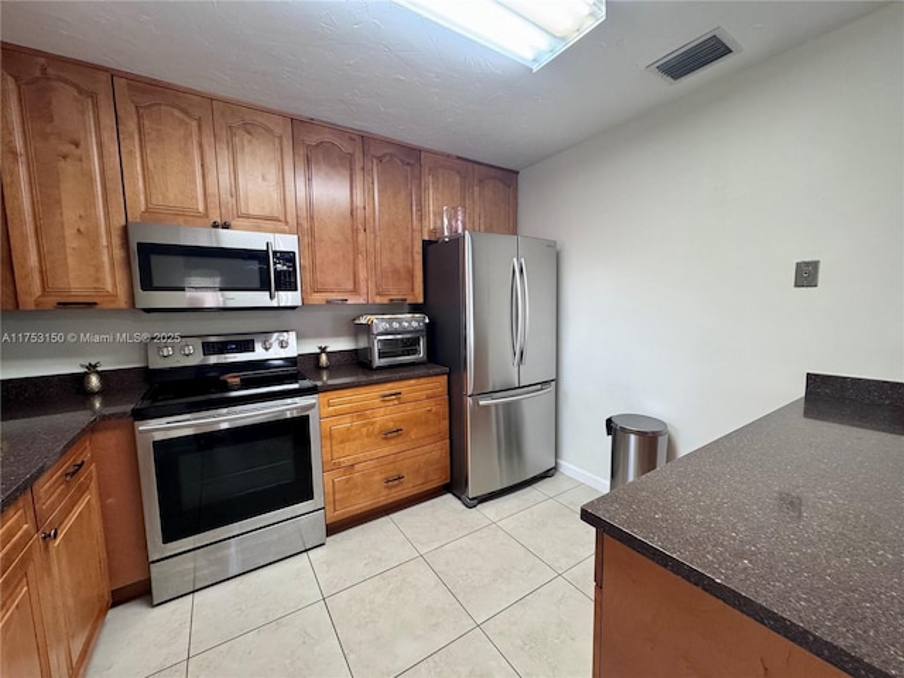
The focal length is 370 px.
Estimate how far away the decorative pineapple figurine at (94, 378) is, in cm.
185.4
